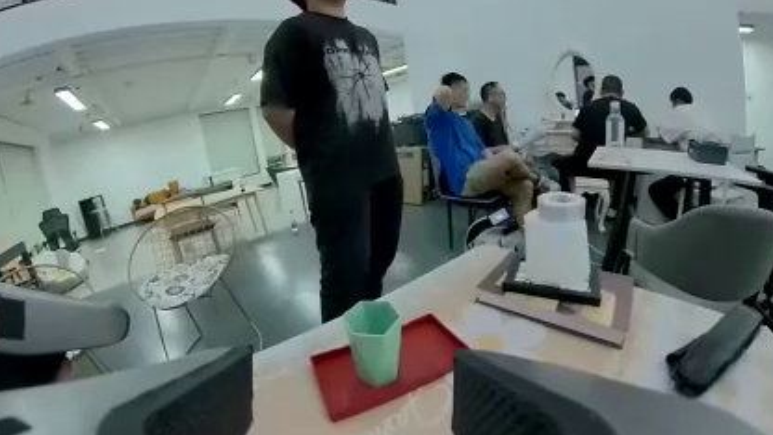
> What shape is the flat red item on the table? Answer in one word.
Rectangular
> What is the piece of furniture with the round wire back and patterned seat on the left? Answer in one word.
Chair
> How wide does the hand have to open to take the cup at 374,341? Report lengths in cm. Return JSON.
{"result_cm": 5.4}
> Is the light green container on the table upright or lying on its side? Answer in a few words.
Standing upright
